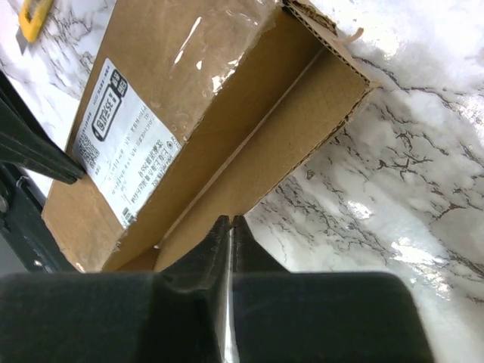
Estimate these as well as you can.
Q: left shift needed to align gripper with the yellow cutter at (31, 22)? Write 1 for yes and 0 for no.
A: 1
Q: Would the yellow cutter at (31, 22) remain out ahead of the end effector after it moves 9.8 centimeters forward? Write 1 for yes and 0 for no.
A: 1
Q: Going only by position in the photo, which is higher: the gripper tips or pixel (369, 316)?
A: the gripper tips
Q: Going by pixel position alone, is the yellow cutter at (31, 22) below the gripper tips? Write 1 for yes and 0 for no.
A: 0
